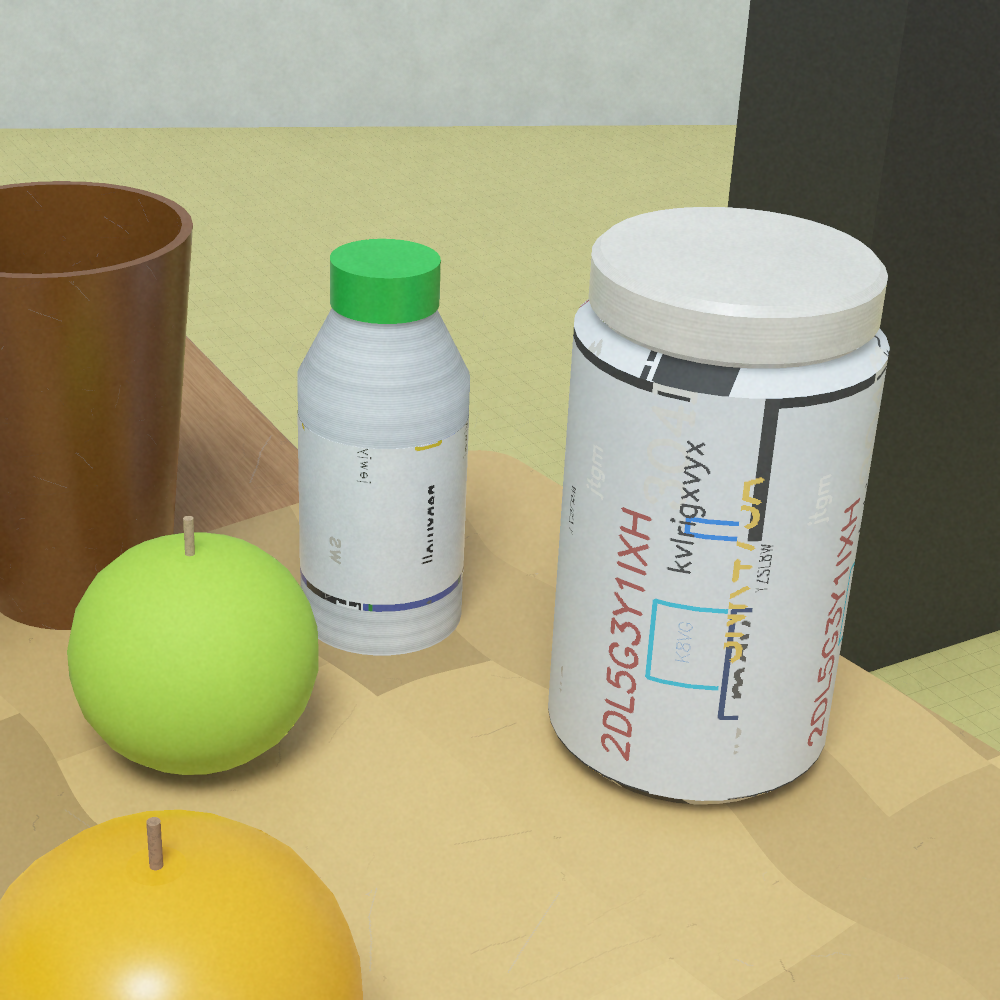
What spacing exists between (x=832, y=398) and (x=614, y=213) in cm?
253.1

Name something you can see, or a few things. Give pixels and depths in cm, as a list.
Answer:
- bottle [383,455]: 46.9 cm
- jar [713,497]: 39.7 cm

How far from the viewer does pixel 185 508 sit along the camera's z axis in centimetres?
57.3

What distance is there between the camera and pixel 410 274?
45.7 cm

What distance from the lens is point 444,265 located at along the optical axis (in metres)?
2.633

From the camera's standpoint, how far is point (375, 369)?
18.20 inches

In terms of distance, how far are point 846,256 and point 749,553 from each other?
74 mm

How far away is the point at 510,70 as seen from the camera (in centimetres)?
324.4

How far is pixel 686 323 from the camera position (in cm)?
38.2

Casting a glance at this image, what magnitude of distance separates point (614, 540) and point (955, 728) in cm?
13.1

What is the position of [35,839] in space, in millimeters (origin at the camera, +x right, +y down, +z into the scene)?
(-114, 83, 423)

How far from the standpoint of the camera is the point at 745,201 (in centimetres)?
158.1

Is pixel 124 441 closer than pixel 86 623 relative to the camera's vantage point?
No

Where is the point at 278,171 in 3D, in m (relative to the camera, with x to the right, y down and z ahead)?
(-0.384, -0.569, 2.996)

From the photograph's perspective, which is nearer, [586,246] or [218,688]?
[218,688]

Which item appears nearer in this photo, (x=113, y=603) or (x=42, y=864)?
(x=42, y=864)

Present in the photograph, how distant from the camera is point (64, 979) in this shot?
11.72 inches

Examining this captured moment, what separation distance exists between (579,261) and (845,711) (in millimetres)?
2229
